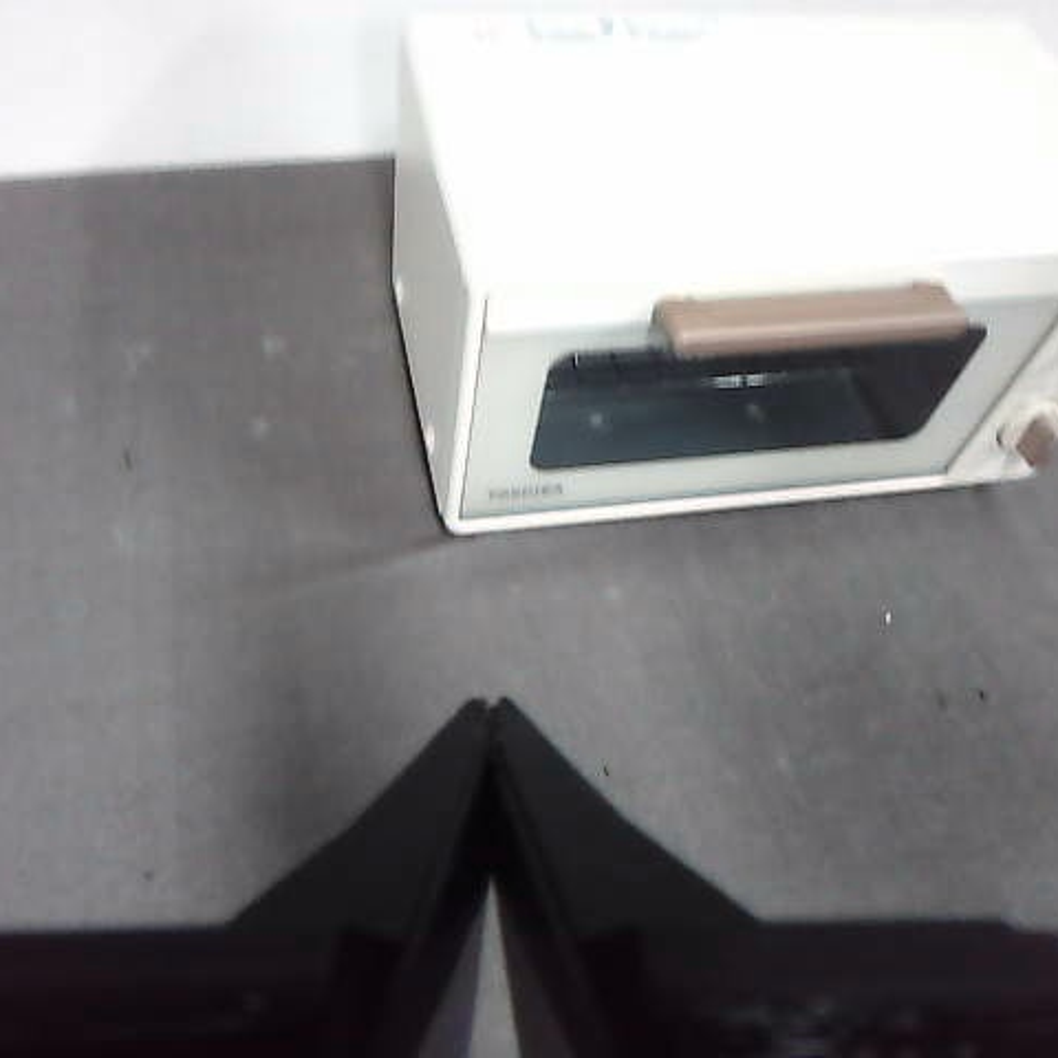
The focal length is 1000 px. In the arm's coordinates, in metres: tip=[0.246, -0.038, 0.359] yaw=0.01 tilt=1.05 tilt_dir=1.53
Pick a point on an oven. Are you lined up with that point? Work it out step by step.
Oven: at (770, 265)
Where the gripper would land if it went straight down: below the image
Offset right in the image ≈ 0.132 m
Offset up in the image ≈ 0.303 m
Image right, in the arm's axes = (cos(yaw), sin(yaw)) = (cos(0.01), sin(0.01)) = (1.000, 0.010)
Image up, in the arm's axes = (-sin(yaw), cos(yaw)) = (-0.010, 1.000)
Move = offset right × image right + offset up × image up = 0.132 × (1.000, 0.010) + 0.303 × (-0.010, 1.000) = (0.129, 0.304) m
Target = tip + move = (0.246, -0.038) + (0.129, 0.304) = (0.375, 0.266) m
Length of the move = √(0.129² + 0.304²) = 0.330 m
Lined up (within 0.02 m)? 0.330 ≥ 0.02, so no
